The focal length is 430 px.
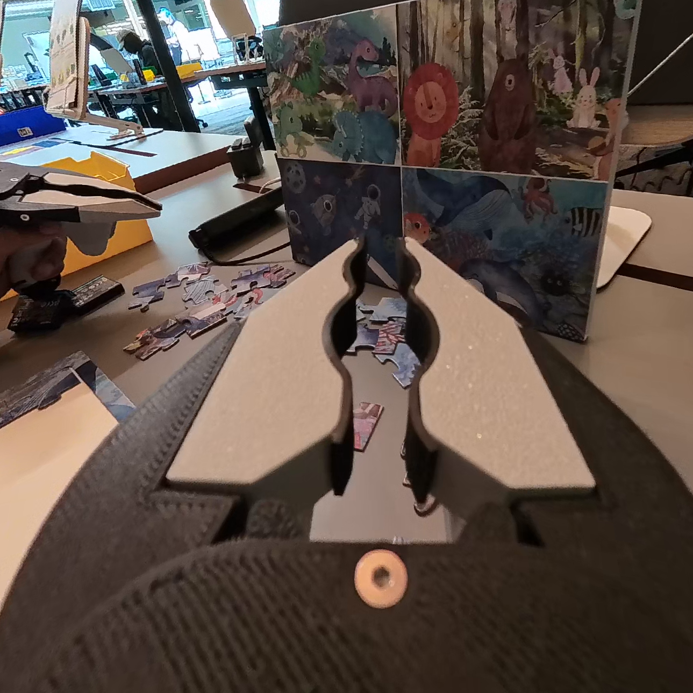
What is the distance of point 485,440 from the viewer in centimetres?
7.2

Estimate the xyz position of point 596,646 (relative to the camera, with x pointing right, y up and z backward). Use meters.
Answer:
(0.026, -0.030, -0.048)

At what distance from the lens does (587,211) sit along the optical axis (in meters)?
0.239

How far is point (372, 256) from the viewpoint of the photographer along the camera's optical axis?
0.382m

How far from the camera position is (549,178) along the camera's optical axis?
24.6 cm

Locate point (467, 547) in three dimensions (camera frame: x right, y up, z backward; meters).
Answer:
(0.015, -0.023, -0.057)

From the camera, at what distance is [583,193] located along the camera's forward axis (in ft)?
0.775

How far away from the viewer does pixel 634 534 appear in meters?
0.059

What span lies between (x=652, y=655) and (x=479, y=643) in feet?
0.058

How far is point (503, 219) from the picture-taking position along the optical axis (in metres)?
0.281

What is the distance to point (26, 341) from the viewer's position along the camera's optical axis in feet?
1.482

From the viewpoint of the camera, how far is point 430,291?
0.104 m

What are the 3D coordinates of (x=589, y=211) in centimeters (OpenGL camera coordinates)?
(14.8, 8.5, -23.9)
